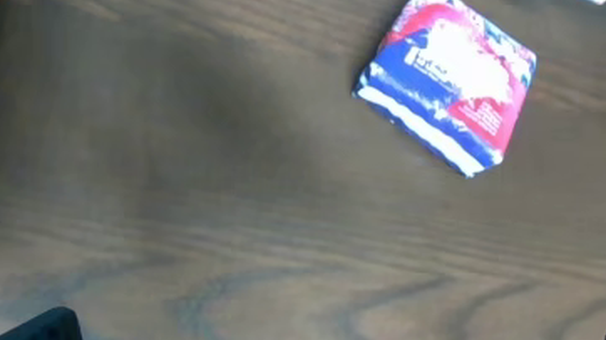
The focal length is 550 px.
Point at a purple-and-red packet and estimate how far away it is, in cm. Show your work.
Position in the image: (447, 76)
Edges: (387, 33), (514, 124)
Span in the image = √((514 − 387)² + (124 − 33)²) = 156 px
True span ≈ 13.7 cm
Distance from the camera = focal length × true span ÷ span in the image = 550 × 13.7 ÷ 156 = 48.3 cm
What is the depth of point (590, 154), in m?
0.554
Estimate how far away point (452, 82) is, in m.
0.463
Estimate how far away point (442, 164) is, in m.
0.485
